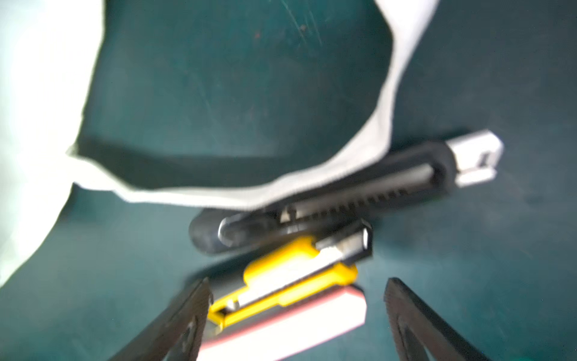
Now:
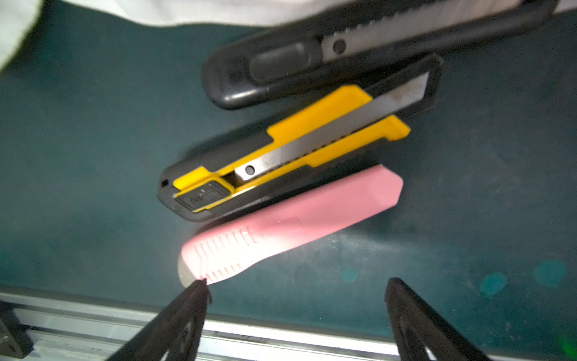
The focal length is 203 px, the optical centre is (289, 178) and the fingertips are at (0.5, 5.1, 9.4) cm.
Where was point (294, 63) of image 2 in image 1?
[256, 229]
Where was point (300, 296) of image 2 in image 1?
out of view
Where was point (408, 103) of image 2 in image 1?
[351, 253]
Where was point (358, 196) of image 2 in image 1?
[328, 318]
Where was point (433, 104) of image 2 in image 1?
[372, 252]
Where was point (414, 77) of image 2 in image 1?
[351, 235]
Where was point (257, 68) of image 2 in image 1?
[228, 231]
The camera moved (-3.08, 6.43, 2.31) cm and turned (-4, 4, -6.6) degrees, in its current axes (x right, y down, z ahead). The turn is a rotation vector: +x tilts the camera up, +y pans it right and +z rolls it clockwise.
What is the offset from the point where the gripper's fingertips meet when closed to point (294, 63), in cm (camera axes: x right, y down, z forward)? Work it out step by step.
Match in image 1: (256, 229)
Lens distortion: small
With the camera's turn undone = (256, 229) rotated by (4, -4, 6.6) degrees = (237, 210)
Shift in y = 210 - 63 = 147 px
Pixels from centre = 210 - 178 = 32 px
Depth = (focal length * move down - pixels from centre * move ahead) / shift = (203 * 6.43 - 32 * 2.31) / 147 = (1305.29 - 73.92) / 147 = 1231.37 / 147 = 8.4 cm
Right of the camera ~ 0.2 cm
Down from the camera ~ -4.4 cm
Offset = (right, down, depth) - fingertips = (0.2, -4.4, 8.4) - (0.5, 5.1, 9.4) = (-0.3, -9.5, -1.0) cm
Between the fingers? no
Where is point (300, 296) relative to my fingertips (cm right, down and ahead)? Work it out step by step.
Match in image 1: out of view, so can't triangulate
Depth ~ 15.0 cm
Right of the camera ~ 0.8 cm
Down from the camera ~ 8.2 cm
Offset = (right, down, depth) - fingertips = (0.8, 8.2, 15.0) - (0.5, 5.1, 9.4) = (0.3, 3.1, 5.6) cm
Between the fingers? no
